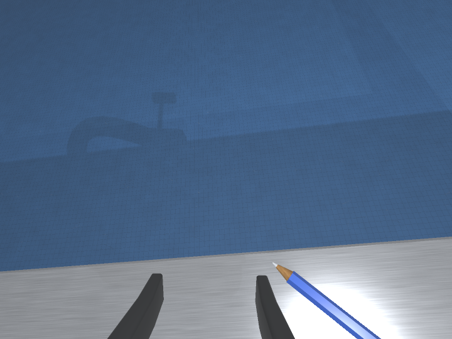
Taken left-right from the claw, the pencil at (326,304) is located 8.3 cm right.
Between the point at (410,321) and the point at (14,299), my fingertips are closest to the point at (410,321).
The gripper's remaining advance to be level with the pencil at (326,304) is 1.2 cm.
